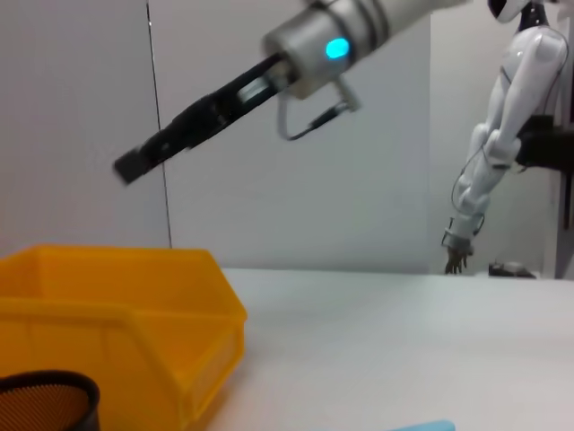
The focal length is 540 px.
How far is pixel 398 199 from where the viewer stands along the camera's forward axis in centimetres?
78.7

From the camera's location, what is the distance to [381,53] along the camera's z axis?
2.450 feet

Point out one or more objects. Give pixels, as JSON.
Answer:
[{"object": "yellow can", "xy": [117, 297]}]

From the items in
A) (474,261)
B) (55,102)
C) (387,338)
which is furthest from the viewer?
(474,261)

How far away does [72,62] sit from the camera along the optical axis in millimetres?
765

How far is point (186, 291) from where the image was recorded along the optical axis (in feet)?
1.673

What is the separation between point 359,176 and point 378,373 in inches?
13.68

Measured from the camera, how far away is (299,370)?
52.5cm

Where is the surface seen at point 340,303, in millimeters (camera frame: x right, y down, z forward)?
(74, 108, 685)

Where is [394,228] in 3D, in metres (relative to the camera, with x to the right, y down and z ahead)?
(0.164, 0.016, 0.797)

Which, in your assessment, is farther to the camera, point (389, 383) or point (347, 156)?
point (347, 156)

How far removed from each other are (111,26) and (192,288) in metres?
0.435

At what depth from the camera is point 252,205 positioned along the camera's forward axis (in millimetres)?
840

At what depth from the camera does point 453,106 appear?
7.337 ft

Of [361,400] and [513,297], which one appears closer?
[361,400]

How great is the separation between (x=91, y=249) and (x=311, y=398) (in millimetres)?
250

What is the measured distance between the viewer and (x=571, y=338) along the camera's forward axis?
0.563 m

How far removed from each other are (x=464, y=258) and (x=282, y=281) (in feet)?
4.852
